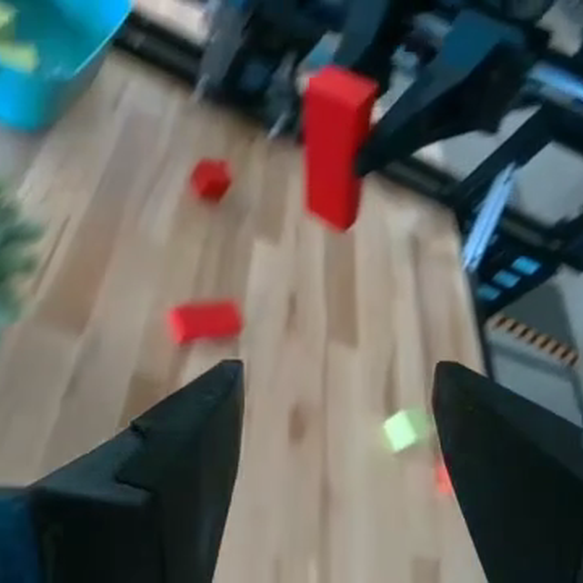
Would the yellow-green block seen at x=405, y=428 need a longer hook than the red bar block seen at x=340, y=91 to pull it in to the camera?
Yes.

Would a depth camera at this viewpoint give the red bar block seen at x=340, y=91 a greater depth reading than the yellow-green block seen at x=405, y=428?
No.

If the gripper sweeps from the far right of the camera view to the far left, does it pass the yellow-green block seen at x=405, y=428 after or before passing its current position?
Before.

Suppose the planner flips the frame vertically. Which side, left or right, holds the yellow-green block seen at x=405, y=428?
Right.

